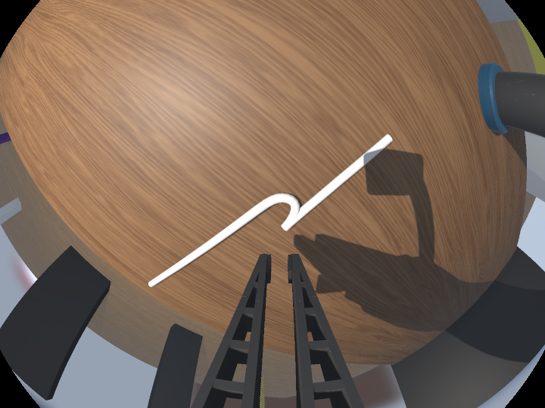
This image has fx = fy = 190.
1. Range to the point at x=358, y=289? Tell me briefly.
Measured from the camera, the point at x=358, y=289 is 0.191 meters away.
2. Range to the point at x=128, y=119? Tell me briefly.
Measured from the camera, the point at x=128, y=119 is 0.109 meters away.
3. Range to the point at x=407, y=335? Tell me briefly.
Measured from the camera, the point at x=407, y=335 is 0.290 meters away.
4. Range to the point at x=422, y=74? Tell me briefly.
Measured from the camera, the point at x=422, y=74 is 0.100 meters away.
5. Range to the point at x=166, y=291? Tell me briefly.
Measured from the camera, the point at x=166, y=291 is 0.183 meters away.
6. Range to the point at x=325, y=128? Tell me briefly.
Measured from the camera, the point at x=325, y=128 is 0.122 meters away.
